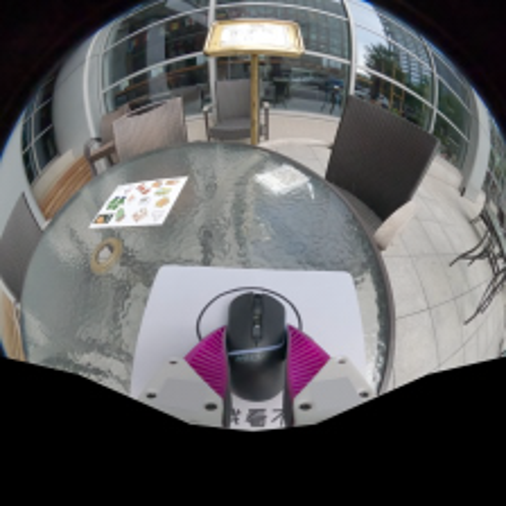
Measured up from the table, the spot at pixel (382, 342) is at 0 mm.
